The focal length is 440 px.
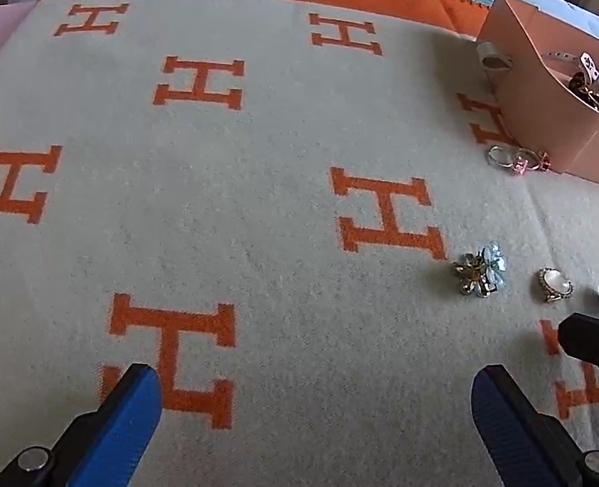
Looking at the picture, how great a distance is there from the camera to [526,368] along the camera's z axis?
155mm

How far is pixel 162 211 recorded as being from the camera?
0.171 meters

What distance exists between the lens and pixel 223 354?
0.144 metres

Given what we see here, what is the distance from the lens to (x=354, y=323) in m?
0.157

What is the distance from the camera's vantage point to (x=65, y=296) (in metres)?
0.146

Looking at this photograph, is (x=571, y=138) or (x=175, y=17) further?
(x=175, y=17)

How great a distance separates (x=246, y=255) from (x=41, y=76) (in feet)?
0.564

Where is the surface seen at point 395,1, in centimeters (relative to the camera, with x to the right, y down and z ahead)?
(7.5, -19.4, 30.5)

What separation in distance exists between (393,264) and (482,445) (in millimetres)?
79

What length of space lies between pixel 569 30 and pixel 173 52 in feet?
0.937

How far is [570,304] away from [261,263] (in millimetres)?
142

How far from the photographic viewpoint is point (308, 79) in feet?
0.755

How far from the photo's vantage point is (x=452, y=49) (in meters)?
0.277

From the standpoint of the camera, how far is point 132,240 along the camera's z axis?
162 millimetres

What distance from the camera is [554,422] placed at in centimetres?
7.8

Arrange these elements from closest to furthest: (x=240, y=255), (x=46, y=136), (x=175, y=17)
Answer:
(x=240, y=255) < (x=46, y=136) < (x=175, y=17)

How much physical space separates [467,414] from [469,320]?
0.038m

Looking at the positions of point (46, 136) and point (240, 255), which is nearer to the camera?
point (240, 255)

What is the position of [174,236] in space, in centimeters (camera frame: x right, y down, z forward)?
(-4.9, -0.3, 16.6)

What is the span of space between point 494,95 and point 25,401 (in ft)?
0.978

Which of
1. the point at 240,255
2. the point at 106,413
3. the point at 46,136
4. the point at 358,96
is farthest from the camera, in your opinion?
the point at 358,96

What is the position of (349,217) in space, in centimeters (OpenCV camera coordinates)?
(2.1, -1.1, 18.2)

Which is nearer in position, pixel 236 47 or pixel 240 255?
pixel 240 255
